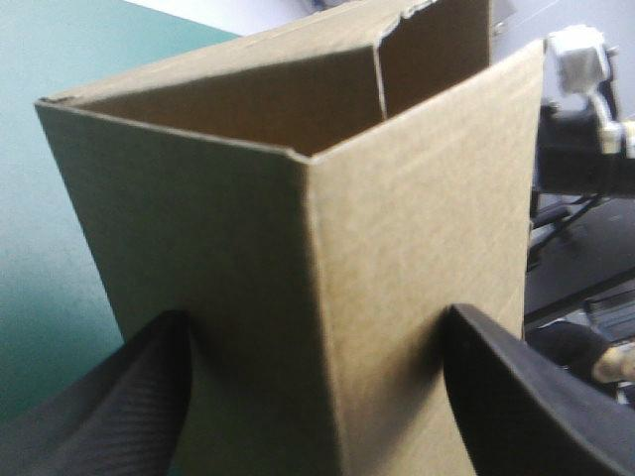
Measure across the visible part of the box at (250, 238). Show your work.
True span: about 13.9 cm
Edges: (86, 238), (527, 238)
Apparent span = 527 - 86 = 441 px
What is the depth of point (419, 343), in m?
0.11
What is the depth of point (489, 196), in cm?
12.5
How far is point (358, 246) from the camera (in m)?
0.08
